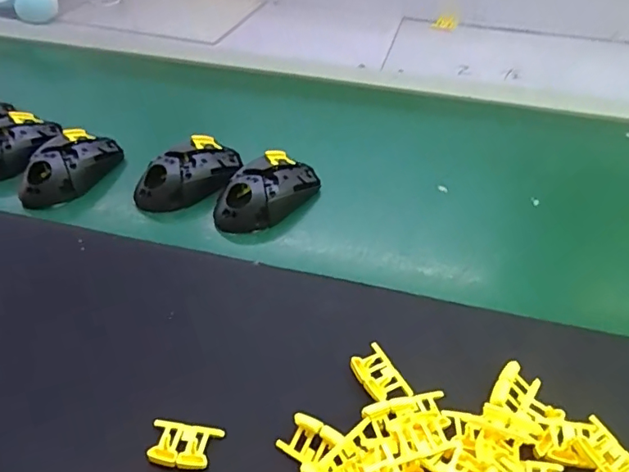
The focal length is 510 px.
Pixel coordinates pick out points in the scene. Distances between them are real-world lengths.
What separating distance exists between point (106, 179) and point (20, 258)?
131mm

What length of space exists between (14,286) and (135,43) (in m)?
0.520

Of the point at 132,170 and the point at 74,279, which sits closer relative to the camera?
the point at 74,279

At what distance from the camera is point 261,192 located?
48.7 centimetres

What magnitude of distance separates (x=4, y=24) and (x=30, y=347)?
2.048 ft

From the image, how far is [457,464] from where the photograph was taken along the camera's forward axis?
295 millimetres

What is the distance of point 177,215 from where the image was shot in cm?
50.7

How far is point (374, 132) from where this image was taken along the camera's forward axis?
636 mm

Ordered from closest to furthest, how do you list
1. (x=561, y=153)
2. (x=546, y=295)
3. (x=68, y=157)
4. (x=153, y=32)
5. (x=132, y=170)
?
(x=68, y=157) → (x=132, y=170) → (x=561, y=153) → (x=546, y=295) → (x=153, y=32)

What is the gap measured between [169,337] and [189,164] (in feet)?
0.606

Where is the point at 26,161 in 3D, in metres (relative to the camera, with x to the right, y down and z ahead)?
(-0.288, -0.075, 0.514)

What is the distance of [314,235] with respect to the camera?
25.58 inches

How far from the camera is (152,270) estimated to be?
44.4cm

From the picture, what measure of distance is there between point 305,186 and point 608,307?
19.03 inches

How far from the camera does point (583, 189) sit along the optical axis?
66.9cm

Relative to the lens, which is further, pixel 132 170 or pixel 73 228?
pixel 132 170

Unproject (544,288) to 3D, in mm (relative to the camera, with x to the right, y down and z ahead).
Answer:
(320, 72, 715)

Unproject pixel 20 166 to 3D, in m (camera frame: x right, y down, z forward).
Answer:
(-0.298, -0.070, 0.519)

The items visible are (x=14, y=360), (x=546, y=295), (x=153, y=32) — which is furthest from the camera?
(x=153, y=32)

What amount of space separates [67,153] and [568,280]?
0.647 metres

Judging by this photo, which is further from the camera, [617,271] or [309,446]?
[617,271]

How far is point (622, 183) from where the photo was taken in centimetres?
66.1

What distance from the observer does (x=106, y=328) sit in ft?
1.375
